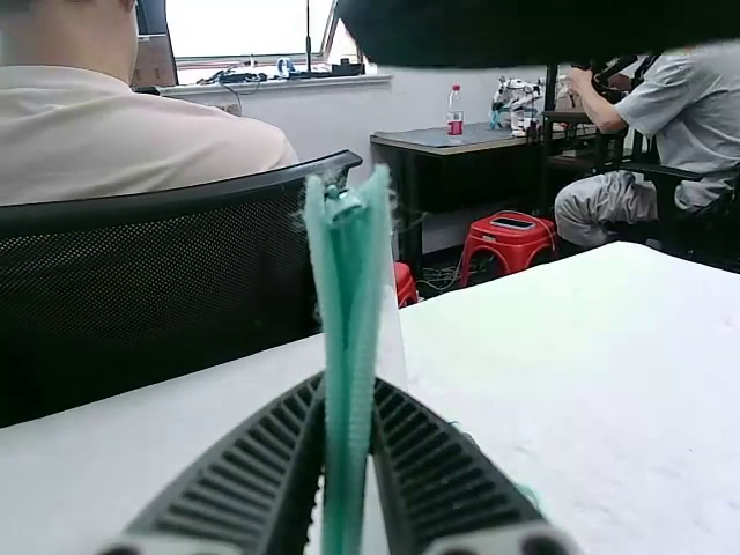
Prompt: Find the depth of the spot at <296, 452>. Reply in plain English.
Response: Estimated at 9.9cm.

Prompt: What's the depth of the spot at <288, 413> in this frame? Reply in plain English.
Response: Approximately 10.9cm.

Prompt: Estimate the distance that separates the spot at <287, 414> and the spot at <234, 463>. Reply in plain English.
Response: That's roughly 1.6cm.

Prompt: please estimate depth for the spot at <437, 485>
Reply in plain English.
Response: About 8.9cm.

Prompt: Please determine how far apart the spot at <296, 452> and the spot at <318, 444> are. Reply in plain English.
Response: Around 1.2cm.

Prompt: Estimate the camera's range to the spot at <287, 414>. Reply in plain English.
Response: It's 10.8cm away.

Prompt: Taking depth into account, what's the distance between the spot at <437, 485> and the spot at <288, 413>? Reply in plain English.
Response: Somewhere around 3.5cm.

